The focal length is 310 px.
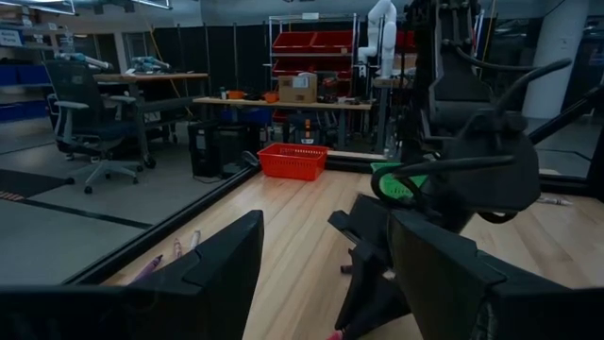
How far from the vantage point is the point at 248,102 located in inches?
107.94

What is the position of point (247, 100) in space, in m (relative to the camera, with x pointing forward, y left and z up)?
(2.787, 0.515, 0.657)

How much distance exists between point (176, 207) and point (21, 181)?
166.6 centimetres

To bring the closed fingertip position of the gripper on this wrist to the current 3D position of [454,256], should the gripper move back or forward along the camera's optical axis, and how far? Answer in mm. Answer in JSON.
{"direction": "back", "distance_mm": 39}

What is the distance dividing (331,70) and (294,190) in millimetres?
3091

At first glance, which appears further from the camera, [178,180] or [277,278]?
[178,180]

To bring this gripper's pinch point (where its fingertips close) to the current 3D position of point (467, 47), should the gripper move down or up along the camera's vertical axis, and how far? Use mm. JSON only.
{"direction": "up", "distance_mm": 164}

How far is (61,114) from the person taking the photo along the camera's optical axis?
2.423 m

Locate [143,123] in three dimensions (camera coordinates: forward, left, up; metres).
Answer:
(3.014, 1.590, 0.490)

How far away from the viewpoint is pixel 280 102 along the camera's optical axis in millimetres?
2660

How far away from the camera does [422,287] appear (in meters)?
0.083

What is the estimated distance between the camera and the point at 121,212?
88.72 inches

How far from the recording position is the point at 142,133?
119.84 inches

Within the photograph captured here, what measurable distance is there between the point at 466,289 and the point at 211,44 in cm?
427.1

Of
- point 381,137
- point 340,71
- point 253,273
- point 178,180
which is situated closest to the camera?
point 253,273

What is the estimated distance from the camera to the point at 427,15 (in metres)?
0.392

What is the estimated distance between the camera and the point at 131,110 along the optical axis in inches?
116.30

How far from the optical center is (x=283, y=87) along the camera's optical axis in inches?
103.33

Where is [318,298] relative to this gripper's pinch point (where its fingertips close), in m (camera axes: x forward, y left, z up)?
(0.246, -0.007, -0.128)

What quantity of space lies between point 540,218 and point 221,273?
64.6 centimetres

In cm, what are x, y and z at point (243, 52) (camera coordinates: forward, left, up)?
(368.6, 74.1, 145.4)

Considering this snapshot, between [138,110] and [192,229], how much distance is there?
111.90 inches

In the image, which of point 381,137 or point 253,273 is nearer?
point 253,273

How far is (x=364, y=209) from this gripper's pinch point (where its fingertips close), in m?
0.163

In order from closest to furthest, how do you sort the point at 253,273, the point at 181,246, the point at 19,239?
the point at 253,273
the point at 181,246
the point at 19,239

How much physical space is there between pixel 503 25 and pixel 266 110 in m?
3.028

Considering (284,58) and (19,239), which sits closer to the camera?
(19,239)
